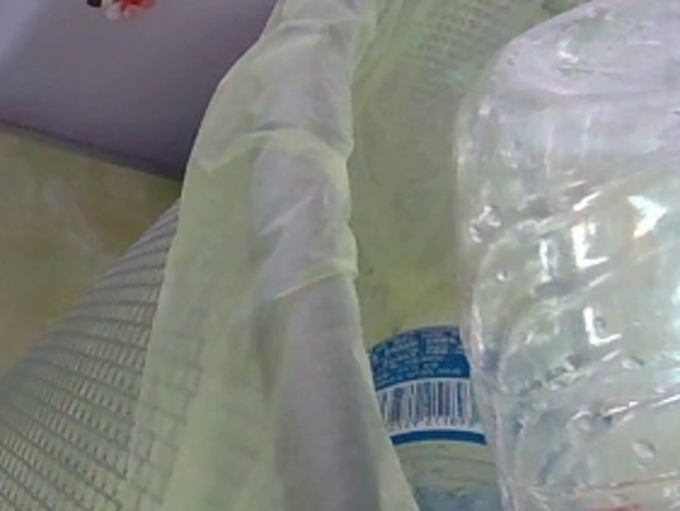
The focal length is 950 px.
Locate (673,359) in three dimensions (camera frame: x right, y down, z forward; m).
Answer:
(0.053, 0.017, 0.162)

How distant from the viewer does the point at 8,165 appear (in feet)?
1.519

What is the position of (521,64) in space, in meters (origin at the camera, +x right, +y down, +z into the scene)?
(0.029, -0.031, 0.162)

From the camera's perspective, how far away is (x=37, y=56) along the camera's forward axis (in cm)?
46.5

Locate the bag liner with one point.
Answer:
[248,471]

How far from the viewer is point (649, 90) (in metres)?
0.163

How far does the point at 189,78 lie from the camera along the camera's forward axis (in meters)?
0.520

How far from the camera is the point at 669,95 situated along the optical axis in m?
0.163

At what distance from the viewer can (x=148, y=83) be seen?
20.09 inches

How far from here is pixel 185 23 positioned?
48.5 centimetres

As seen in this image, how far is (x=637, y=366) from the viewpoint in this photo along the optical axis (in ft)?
0.532
